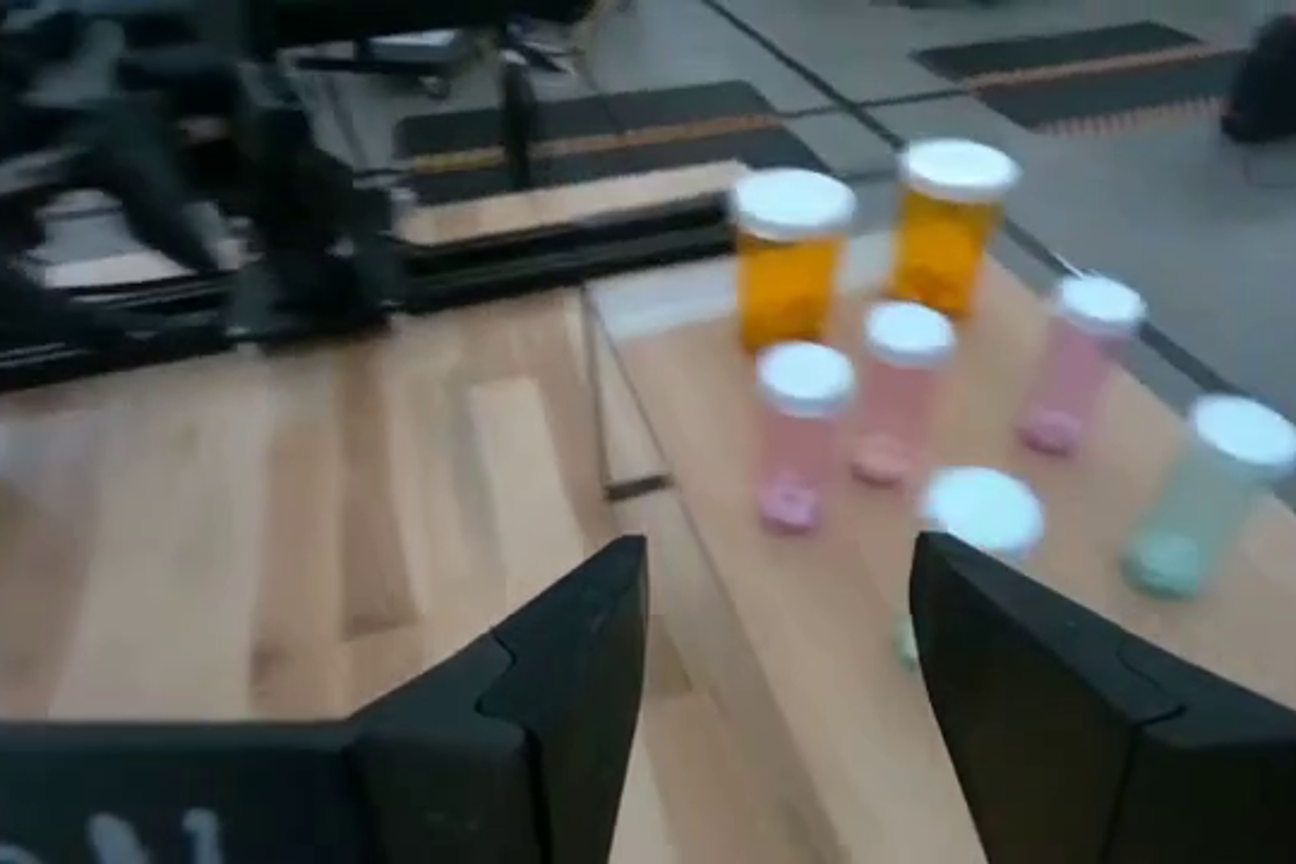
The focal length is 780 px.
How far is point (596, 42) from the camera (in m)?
3.63
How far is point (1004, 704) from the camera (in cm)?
7.8
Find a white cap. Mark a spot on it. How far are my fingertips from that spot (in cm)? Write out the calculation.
Where the fingertips would meet: at (785, 567), depth ≈ 10.9 cm
White cap: at (963, 171), depth ≈ 31.6 cm
Forward = object depth − fingertip depth = 31.6 − 10.9 = 20.7 cm
Right of the fingertips ≈ 9.3 cm
Down from the fingertips ≈ -12.6 cm
Total distance = √(forward² + right² + down²) = √(20.7² + 9.3² + (-12.6)²) = 26.0 cm
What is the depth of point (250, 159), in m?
0.36
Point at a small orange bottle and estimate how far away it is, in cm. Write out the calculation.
Position in the image: (790, 205)
Edges: (737, 262), (838, 254)
Size in the image = √((838 − 737)² + (262 − 254)²) = 101 px
Actual size ≈ 3.9 cm
Depth = focal length × actual size ÷ size in the image = 780 × 3.9 ÷ 101 = 30.1 cm
